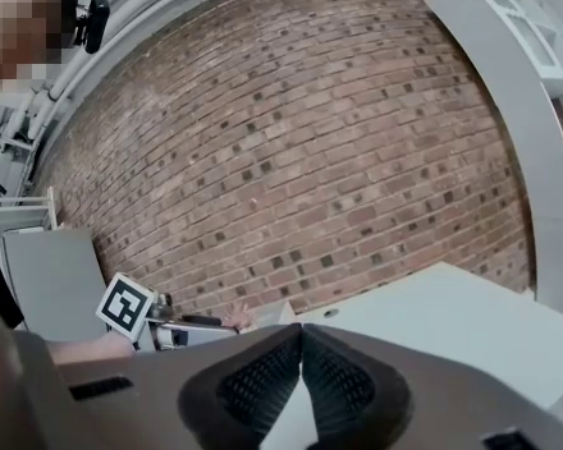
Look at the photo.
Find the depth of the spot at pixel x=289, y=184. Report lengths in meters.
Around 0.70m.
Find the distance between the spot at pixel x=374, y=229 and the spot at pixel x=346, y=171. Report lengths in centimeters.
Around 23cm.
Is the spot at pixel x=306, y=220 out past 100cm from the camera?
No.
